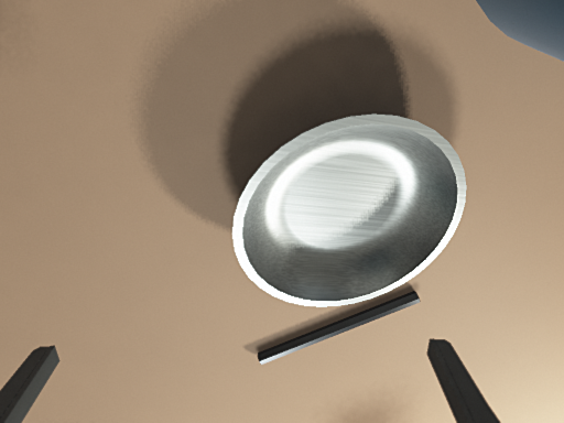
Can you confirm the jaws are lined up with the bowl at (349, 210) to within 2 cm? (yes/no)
No

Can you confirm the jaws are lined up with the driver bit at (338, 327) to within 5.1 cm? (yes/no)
No

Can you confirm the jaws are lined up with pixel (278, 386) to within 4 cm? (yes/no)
No

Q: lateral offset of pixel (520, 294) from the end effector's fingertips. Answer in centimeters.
Should be 13.1 cm to the right.

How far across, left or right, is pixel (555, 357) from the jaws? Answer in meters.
0.179 m to the right.

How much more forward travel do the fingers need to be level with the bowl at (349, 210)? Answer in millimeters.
Looks like 61 mm.

